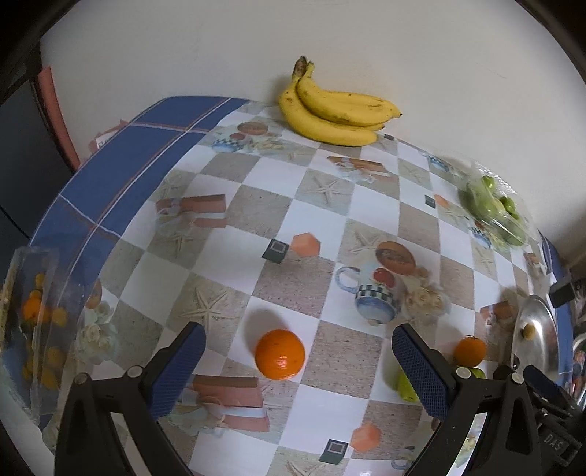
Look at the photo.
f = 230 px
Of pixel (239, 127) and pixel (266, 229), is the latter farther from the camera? no
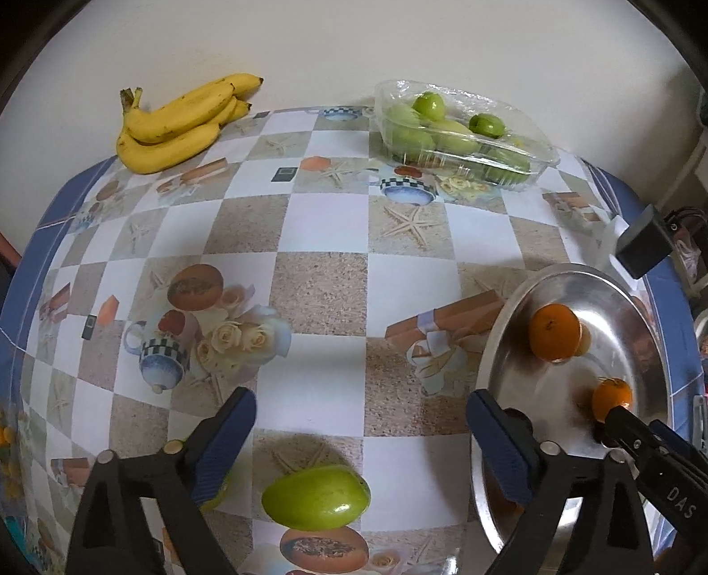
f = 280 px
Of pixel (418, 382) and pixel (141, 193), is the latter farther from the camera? yes
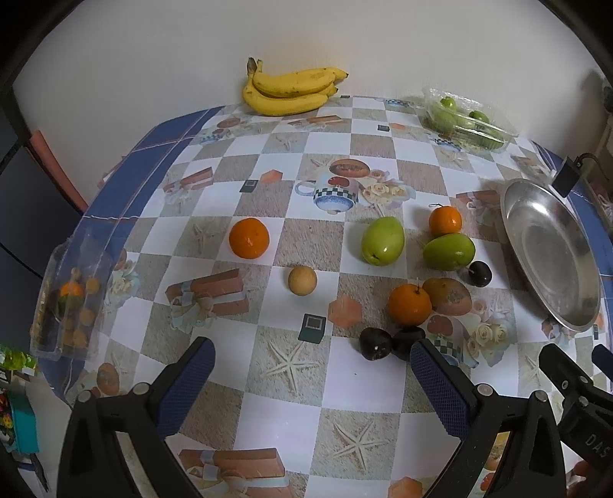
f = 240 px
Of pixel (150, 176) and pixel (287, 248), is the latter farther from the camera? no
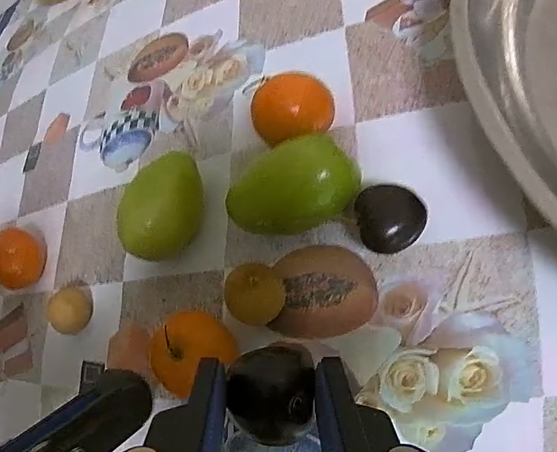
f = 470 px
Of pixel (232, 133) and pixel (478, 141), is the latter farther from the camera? no
